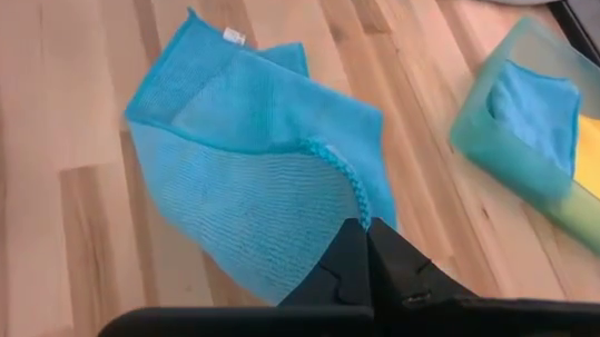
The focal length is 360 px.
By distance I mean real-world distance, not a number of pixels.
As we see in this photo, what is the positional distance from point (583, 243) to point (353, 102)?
0.991 feet

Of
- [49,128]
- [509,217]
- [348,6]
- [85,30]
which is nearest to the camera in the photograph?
[49,128]

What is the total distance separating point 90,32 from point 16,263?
0.652 feet

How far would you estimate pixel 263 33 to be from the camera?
0.379 meters

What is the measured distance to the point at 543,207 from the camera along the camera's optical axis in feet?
1.233

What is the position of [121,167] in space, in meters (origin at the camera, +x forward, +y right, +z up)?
(0.291, -0.139, 0.001)

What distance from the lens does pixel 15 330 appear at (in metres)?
0.236

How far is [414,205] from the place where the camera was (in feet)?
1.136

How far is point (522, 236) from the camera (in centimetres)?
36.6

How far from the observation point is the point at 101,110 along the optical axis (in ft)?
0.999

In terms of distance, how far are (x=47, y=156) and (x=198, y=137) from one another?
0.111 meters

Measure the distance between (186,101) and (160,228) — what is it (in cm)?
10.8

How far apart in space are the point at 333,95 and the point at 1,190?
271 mm

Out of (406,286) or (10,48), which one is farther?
(10,48)

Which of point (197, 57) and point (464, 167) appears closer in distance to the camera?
point (197, 57)

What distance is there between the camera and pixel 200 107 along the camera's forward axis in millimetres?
312

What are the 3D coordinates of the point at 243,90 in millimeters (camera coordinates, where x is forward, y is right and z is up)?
(325, -50, 69)

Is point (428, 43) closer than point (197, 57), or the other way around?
point (197, 57)

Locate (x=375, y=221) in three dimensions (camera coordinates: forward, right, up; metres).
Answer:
(0.101, 0.021, -0.015)

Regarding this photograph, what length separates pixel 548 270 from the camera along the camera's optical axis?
0.359m

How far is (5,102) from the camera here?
288 mm

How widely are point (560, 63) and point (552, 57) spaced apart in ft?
0.042

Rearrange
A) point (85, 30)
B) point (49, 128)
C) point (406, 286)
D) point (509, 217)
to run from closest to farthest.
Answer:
point (406, 286), point (49, 128), point (85, 30), point (509, 217)
